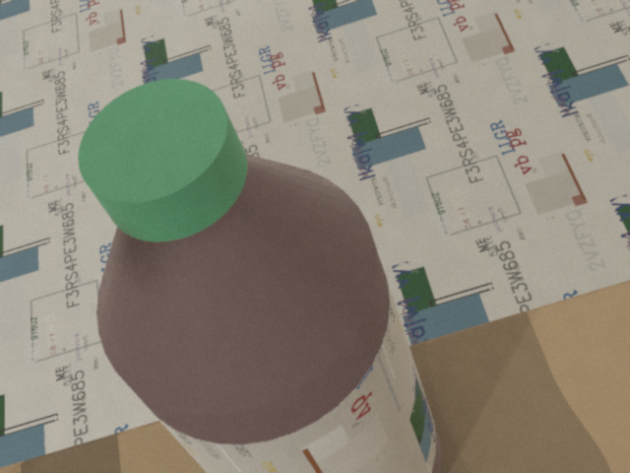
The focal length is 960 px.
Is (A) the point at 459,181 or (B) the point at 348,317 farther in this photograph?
(A) the point at 459,181

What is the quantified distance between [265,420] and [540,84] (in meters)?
1.286

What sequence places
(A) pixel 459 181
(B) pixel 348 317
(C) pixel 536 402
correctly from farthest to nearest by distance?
(A) pixel 459 181 > (C) pixel 536 402 > (B) pixel 348 317

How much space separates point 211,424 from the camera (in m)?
0.210

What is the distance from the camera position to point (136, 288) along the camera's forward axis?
0.199 metres

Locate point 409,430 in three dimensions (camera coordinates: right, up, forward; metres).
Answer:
(0.026, -0.053, 0.261)

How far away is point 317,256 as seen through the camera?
20.3cm

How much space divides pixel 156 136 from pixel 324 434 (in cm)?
8.3

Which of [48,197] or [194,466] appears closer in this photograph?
[194,466]

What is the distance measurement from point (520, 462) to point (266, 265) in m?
0.148

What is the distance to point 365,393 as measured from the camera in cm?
22.5

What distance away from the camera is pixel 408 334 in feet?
4.070

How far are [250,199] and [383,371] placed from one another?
61 mm

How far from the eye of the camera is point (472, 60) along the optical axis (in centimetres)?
147.7

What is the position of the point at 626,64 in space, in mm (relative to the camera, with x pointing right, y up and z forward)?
(455, 251, 1403)

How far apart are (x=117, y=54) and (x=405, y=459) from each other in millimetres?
1507

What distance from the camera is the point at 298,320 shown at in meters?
0.200

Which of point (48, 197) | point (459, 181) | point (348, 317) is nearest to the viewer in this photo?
point (348, 317)

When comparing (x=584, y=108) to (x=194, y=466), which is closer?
(x=194, y=466)

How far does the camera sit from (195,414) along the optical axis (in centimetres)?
20.6

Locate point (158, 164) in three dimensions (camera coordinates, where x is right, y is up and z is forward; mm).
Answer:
(-29, 13, 178)

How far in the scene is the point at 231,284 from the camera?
19.3 centimetres

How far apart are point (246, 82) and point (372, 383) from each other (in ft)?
4.510
